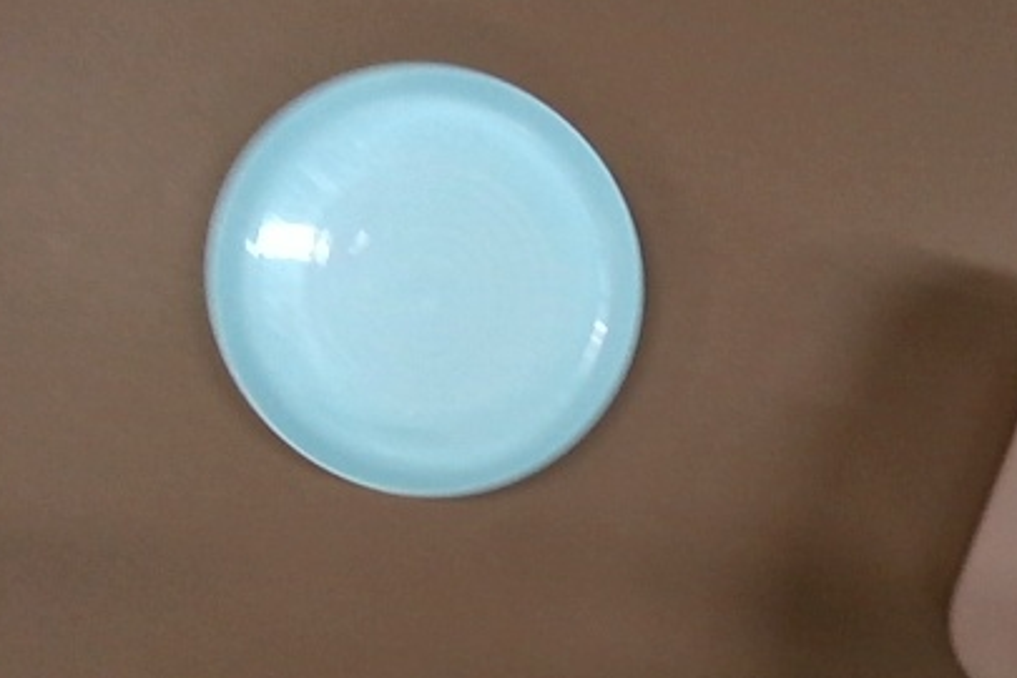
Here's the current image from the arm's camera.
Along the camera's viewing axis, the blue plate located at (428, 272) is 43.6cm out.
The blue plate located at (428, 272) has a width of 18.7cm.
